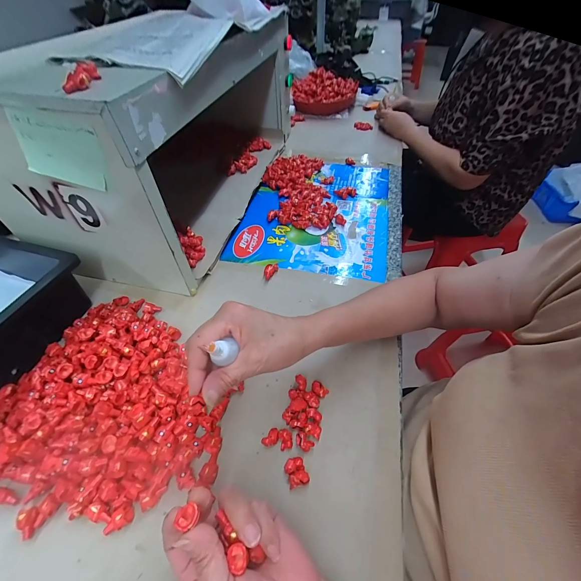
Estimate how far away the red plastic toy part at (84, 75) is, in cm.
28.4
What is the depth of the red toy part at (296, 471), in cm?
29.5
